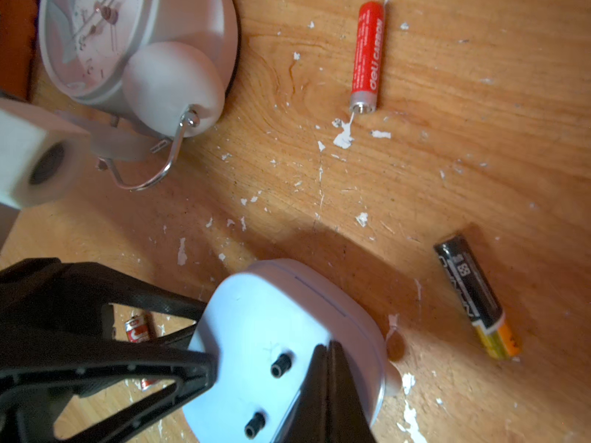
Estimate the black battery at [477, 296]'s real width, not how big it looks in the image. (in m) 0.013m
Please tell me the depth of the red battery at [365, 58] as seen from the camera. (in m) 0.122m
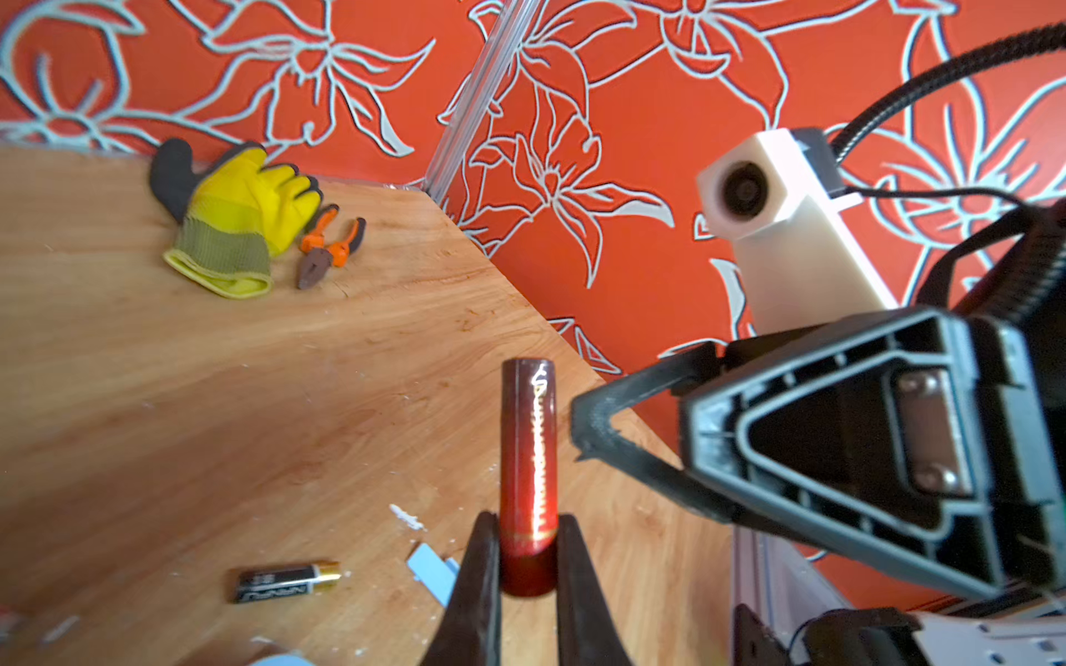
Estimate the red battery at [527, 455]'s real width, not how big it looks in the image. (in m) 0.013m
Please tell me the depth of the red battery at [527, 455] as seen from the camera. (in m) 0.084m
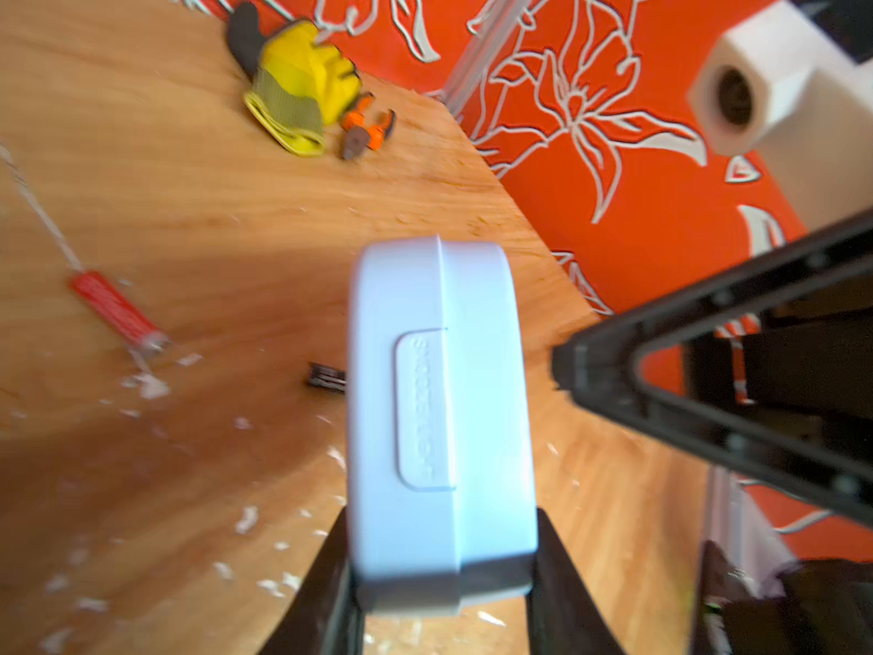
Estimate the light blue alarm's real width, not how big it looks in the image. (in m) 0.038m
Please tell me the depth of the light blue alarm as seen from the camera. (in m) 0.075m
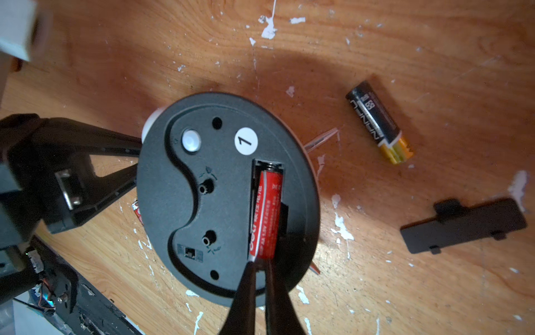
Please tell me the depth of the black compartment cover as seen from the camera. (in m) 0.109m
